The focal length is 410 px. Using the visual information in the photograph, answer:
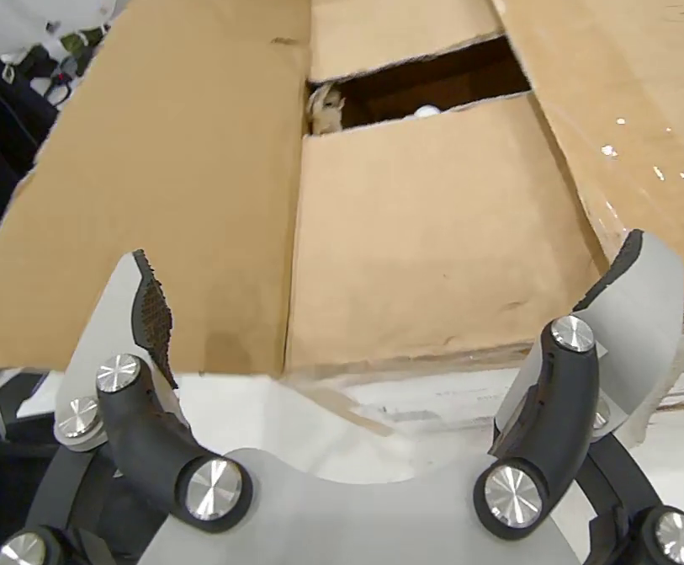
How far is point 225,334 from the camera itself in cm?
16.6

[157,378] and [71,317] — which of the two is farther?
[71,317]

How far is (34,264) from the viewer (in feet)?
0.583

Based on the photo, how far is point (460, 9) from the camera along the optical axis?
21.9cm

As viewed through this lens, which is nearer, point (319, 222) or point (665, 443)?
point (319, 222)

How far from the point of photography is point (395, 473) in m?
0.274

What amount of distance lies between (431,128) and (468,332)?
0.322 feet

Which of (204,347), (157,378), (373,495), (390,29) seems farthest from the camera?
(390,29)

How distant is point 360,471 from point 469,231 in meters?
0.196

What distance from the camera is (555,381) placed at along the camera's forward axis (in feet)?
0.242

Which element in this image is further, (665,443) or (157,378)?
(665,443)

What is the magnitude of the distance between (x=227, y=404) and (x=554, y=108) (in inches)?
12.05

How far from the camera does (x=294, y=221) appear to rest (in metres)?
0.187

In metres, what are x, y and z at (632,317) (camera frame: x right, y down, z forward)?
(0.059, 0.008, 0.078)

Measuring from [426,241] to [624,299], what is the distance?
85 millimetres

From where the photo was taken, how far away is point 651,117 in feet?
0.442

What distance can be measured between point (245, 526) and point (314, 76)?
0.235 metres

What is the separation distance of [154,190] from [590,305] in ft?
0.606

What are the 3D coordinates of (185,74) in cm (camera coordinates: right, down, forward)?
(-9.2, -11.8, 22.5)

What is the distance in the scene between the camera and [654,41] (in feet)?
0.481

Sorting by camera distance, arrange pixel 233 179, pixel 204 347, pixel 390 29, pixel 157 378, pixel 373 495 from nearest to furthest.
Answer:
1. pixel 373 495
2. pixel 157 378
3. pixel 204 347
4. pixel 233 179
5. pixel 390 29

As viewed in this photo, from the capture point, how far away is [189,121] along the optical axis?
0.210 m

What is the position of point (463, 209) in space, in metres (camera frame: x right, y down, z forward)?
(0.047, -0.028, 0.157)
